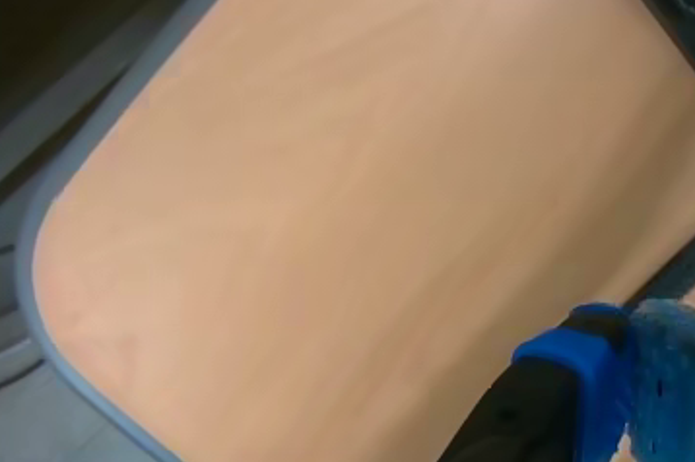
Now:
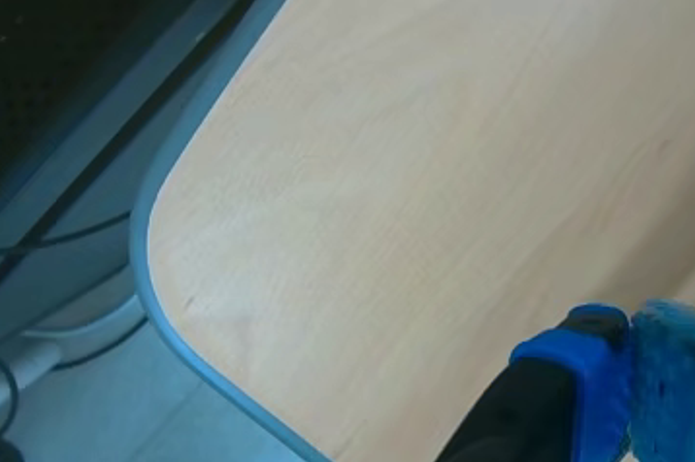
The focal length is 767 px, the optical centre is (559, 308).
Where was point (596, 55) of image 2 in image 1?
[491, 102]
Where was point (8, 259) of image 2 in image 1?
out of view
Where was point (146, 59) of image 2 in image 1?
[61, 84]
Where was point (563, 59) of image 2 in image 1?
[459, 104]
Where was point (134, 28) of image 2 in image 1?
[50, 53]
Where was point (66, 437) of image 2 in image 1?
out of view
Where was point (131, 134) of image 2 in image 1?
[42, 159]
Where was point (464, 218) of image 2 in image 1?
[358, 249]
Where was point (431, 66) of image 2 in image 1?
[331, 103]
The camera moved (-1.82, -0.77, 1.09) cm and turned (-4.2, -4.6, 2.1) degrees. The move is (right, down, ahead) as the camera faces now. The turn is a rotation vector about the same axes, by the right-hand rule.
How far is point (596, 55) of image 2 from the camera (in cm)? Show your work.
Match in image 1: (491, 102)
Lens distortion: small
Corrected for the turn = (491, 102) rotated by (4.2, 4.6, -2.1) degrees = (543, 43)
Parallax in x = 543 - 596 = -53 px
Pixels from centre = 543 - 559 = -16 px
Depth = (focal length * move right - pixels from centre * move ahead) / parallax = (767 * (-1.82) - (-16) * 1.09) / (-53) = (-1395.94 - (-17.44)) / (-53) = -1378.5 / (-53) = 26.0 cm
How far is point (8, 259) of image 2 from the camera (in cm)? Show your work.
Match in image 1: out of view, so can't triangulate
Depth by eye ~ 47.1 cm
